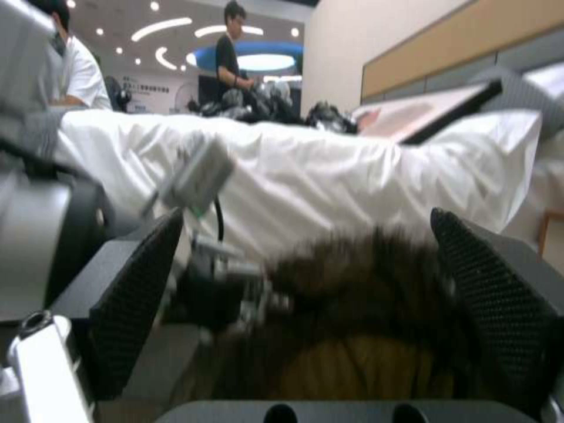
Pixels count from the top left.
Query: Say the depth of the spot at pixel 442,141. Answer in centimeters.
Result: 71.1
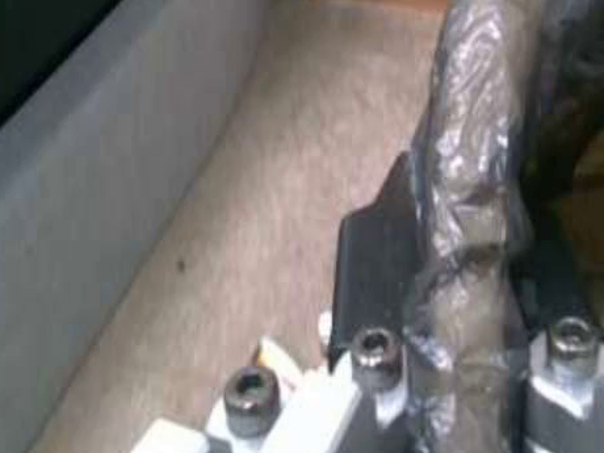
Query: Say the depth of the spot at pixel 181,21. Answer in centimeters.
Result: 63.1
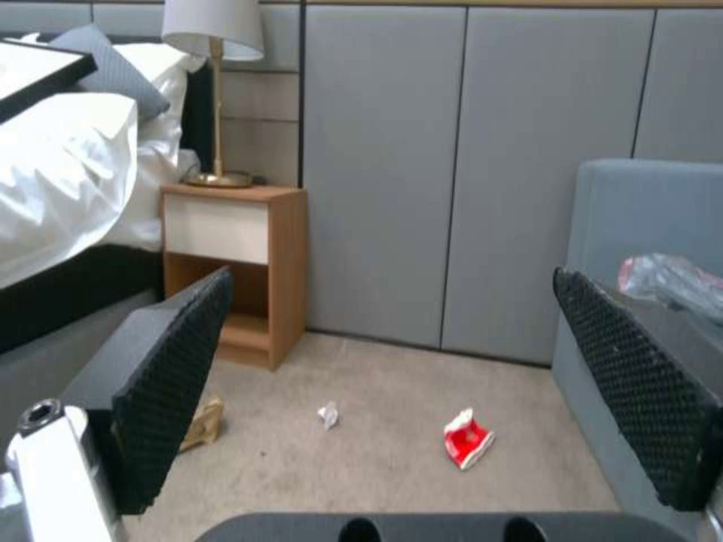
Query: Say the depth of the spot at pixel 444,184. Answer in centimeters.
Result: 127.1
